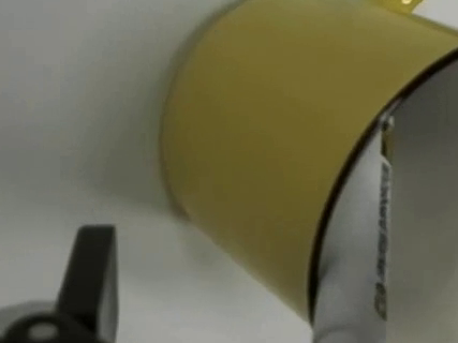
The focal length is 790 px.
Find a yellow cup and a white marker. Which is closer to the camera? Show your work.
Yellow cup: pixel (311, 63), depth: about 19.1 cm
White marker: pixel (349, 296), depth: about 16.3 cm
Depths: 16.3 < 19.1
Answer: white marker
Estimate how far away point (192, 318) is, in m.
0.28
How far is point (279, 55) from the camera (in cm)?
20.1
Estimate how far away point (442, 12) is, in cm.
28.5
